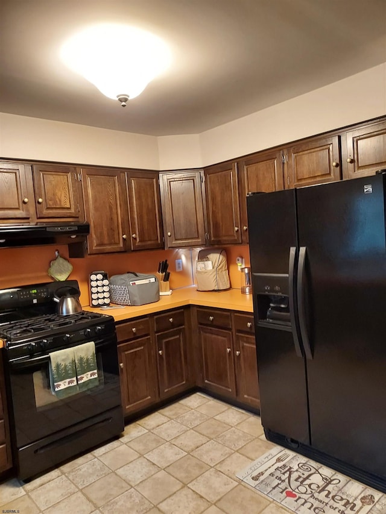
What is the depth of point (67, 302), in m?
2.84
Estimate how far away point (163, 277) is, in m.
3.58
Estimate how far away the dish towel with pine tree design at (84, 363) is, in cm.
250.6
